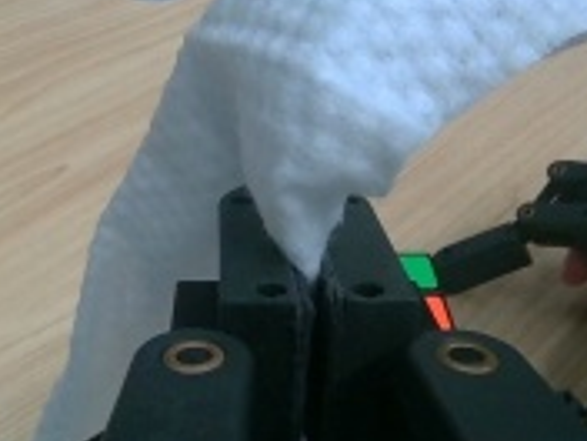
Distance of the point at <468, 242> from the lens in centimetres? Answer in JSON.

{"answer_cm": 31.3}

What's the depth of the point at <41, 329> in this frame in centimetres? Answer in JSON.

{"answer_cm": 28.1}

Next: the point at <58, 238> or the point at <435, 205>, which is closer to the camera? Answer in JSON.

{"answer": "point at <58, 238>"}

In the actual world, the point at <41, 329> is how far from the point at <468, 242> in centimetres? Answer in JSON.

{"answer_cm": 18.0}

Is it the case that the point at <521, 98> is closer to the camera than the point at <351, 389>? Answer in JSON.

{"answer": false}

